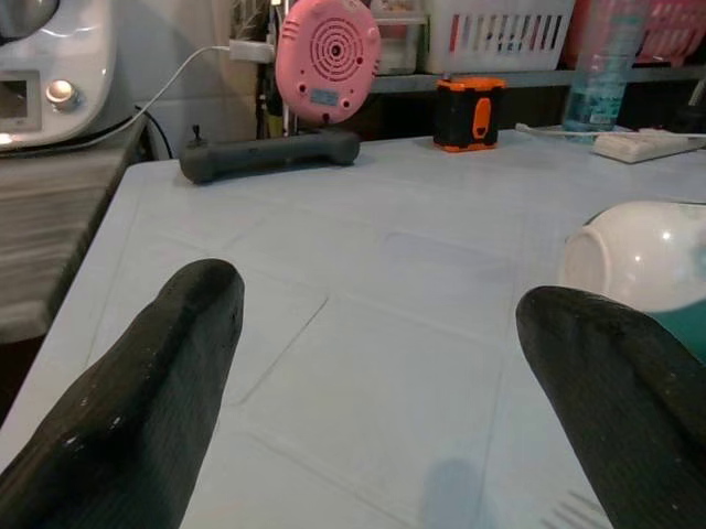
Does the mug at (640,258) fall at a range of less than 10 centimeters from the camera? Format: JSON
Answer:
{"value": false}
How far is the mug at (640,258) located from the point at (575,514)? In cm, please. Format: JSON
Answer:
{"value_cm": 10.6}
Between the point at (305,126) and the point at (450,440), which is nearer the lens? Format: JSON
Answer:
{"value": "point at (450,440)"}
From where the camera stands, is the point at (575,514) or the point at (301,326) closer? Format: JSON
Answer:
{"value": "point at (575,514)"}
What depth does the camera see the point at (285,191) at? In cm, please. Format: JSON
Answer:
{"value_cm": 45.3}
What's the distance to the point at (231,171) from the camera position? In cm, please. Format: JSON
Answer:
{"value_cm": 49.0}
